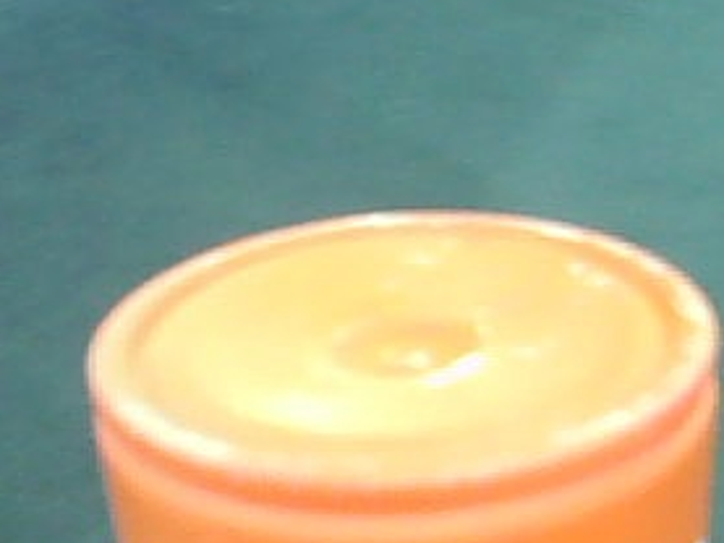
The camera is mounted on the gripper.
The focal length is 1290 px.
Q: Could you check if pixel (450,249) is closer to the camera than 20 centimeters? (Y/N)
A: Y
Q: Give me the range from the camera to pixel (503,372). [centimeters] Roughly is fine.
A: Roughly 8 centimeters
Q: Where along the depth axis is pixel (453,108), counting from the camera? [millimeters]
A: Roughly 535 millimeters
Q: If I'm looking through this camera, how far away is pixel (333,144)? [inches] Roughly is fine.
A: Roughly 20 inches
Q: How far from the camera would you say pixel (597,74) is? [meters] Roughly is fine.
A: Roughly 0.57 meters
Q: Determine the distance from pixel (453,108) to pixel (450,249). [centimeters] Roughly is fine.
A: Roughly 44 centimeters
